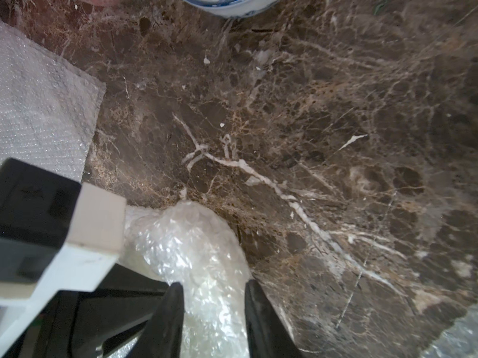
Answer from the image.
> How far laterally do the gripper fingers have to travel to be aligned with the bubble wrap near (44, 98) in cm? Answer in JSON. Count right as positive.
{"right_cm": -24.9}
> Depth of the bubble wrap near (44, 98) from the viewer in cm? Answer in JSON.
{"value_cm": 29.2}
> vertical offset of the bubble wrap near (44, 98) from the tool axis in the end effector's frame in cm? Answer in JSON. Count down as positive.
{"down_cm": -5.4}
